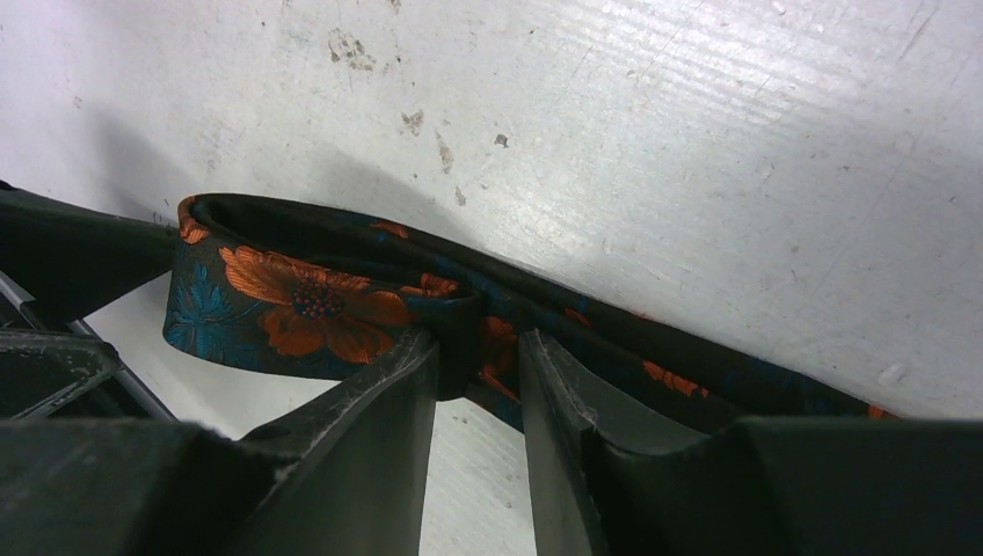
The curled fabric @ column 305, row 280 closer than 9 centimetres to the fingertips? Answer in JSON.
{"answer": true}
